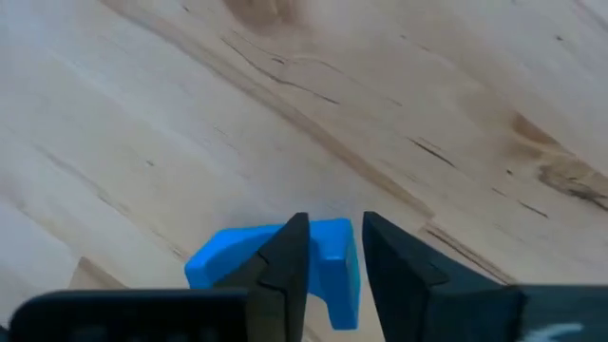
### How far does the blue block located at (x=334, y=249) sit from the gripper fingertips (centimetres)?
1.1

